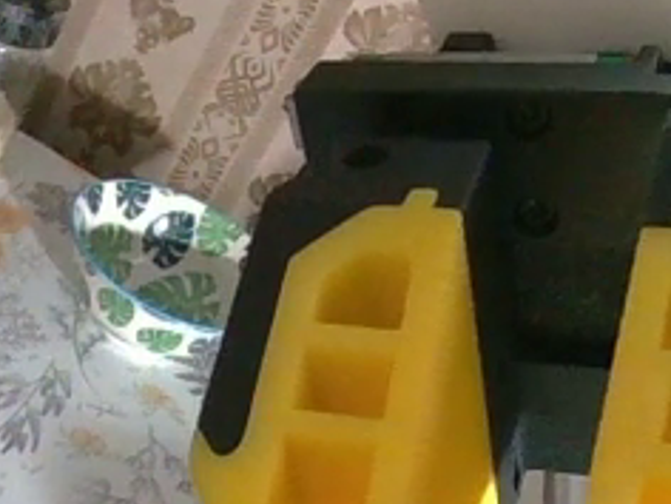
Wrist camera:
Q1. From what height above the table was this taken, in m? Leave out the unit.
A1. 0.374

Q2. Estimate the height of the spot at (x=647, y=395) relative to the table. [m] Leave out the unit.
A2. 0.328

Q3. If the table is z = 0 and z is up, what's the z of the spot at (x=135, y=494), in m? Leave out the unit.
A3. 0.000

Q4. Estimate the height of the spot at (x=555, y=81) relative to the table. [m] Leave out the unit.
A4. 0.339

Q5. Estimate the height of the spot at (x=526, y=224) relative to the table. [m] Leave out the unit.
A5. 0.320

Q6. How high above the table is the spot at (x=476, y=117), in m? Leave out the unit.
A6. 0.329

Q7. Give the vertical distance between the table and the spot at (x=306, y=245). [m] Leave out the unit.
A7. 0.312

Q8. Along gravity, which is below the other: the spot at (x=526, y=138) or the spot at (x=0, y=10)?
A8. spot at (x=0, y=10)

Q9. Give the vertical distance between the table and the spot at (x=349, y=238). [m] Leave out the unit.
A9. 0.315

